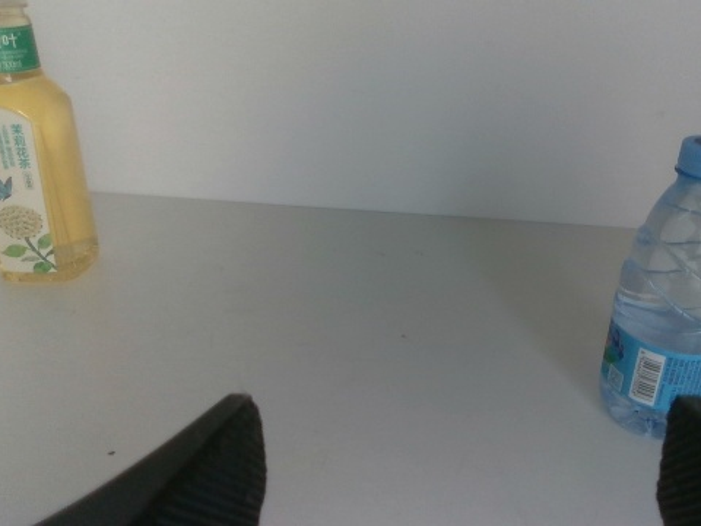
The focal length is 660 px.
Range to the bottle at pixel (684, 271) (millimeters)? No need to be exact.

I'd say 332 mm.

Estimate the left/right move needed to align the gripper with the bottle at pixel (684, 271). Measure in millimeters. No need to be exact.

From here, 119 mm to the right.

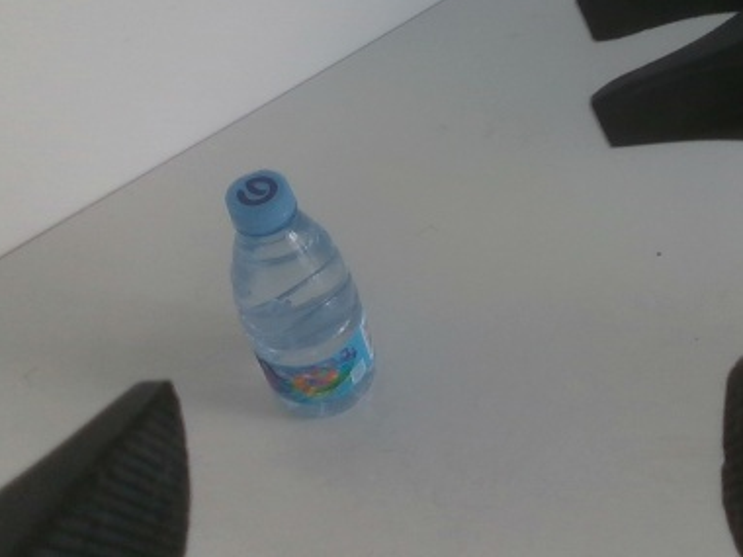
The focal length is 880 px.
Range to the bottle (millimeters)? No need to be exact.

I'd say 450 mm.

Estimate the left/right move needed to align the gripper with the bottle. Measure in millimeters. No need to be exact.

From here, 75 mm to the left.

